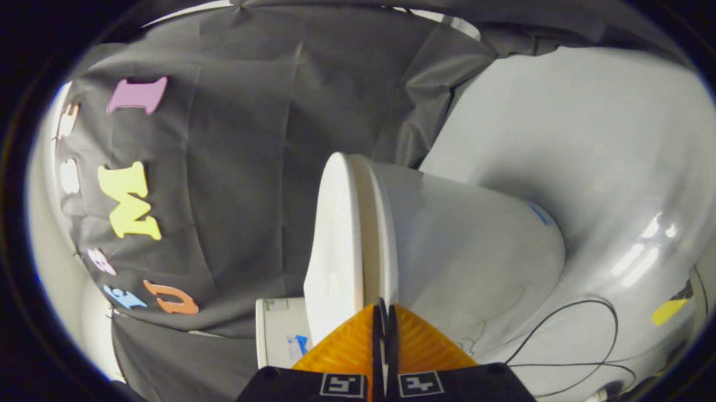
Query: How far would I have to move to get from point (403, 104) to point (204, 104) in a straight line? (Unit: centimeters) Leave out the unit.
Result: 77.7
Query: How far would I have to move to get from point (215, 290) to point (204, 163) in a straight line? (Unit: centimeters) Leave out the unit.
Result: 76.5
Query: How far would I have to move to get from point (270, 162) to point (253, 254) in a straight line? (Unit: centimeters) Leave out the unit.
Result: 50.9
Query: Can you tell how far point (302, 313) is from the camera? (Unit: centimeters) Leave out the unit.
Result: 55.9
Query: Of point (403, 104) and point (215, 290), which sits deeper in the scene?
Result: point (215, 290)
Query: Need depth of point (204, 163) from the camera. (Unit: centimeters) Leave out the unit.
Result: 77.0
